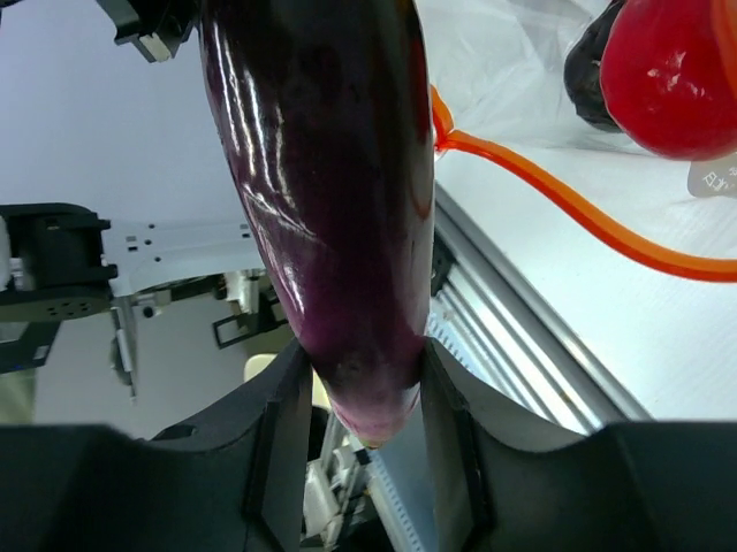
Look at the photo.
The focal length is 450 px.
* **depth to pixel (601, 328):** 35.5 cm
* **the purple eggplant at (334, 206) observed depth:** 8.7 cm
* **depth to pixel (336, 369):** 12.4 cm
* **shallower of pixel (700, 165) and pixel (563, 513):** Pixel (563, 513)
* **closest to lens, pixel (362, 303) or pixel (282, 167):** Pixel (282, 167)
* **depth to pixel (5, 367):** 66.1 cm
